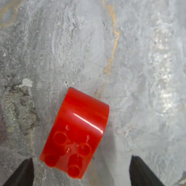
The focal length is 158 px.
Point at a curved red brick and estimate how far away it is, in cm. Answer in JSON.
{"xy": [75, 133], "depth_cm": 9.1}
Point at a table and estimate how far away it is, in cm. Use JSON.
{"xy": [80, 15], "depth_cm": 10.6}
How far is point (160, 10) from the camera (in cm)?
10.1
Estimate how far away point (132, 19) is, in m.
0.10
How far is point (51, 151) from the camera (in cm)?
9.4
